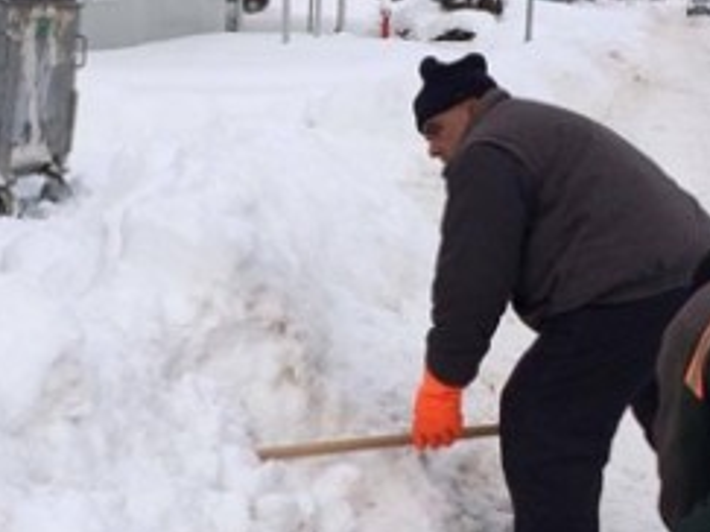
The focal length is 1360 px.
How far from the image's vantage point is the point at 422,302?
6.80m

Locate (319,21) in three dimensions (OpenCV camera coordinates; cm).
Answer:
(-60, -413, 2310)

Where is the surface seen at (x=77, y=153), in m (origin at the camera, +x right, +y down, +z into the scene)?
(-1.94, -0.78, 9.45)

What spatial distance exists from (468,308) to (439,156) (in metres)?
0.53

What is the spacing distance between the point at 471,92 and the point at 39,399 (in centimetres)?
150

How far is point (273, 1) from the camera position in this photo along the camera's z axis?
94.9ft

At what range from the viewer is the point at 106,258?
4.07 meters

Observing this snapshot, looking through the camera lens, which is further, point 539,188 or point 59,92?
point 59,92

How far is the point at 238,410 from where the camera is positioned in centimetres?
387

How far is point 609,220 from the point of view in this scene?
378cm

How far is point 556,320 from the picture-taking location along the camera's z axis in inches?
151

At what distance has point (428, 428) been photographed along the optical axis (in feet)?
12.6

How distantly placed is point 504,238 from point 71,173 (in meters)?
5.62

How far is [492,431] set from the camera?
4177 mm

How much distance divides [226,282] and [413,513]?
884mm

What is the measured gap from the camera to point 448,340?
3.77 m

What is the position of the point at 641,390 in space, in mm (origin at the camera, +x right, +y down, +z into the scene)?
(822, 357, 3945)

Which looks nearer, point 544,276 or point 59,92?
point 544,276

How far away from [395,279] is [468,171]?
323 centimetres

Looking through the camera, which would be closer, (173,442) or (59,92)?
(173,442)

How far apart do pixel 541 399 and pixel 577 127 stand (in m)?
0.77
